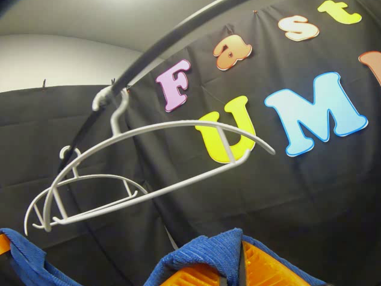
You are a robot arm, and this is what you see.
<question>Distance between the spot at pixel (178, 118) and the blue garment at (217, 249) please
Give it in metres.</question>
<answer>Looks like 0.973 metres.</answer>
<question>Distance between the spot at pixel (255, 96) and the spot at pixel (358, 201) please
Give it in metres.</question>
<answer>Looks like 0.662 metres.</answer>
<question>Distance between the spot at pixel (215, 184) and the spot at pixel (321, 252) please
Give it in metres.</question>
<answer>Looks like 0.584 metres.</answer>
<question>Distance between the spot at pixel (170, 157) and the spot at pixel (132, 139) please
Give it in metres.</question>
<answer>Looks like 0.343 metres.</answer>
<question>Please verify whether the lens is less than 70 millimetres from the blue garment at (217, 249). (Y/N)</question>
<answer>N</answer>
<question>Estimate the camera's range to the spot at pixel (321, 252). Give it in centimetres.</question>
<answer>Somewhere near 52.3 centimetres.</answer>
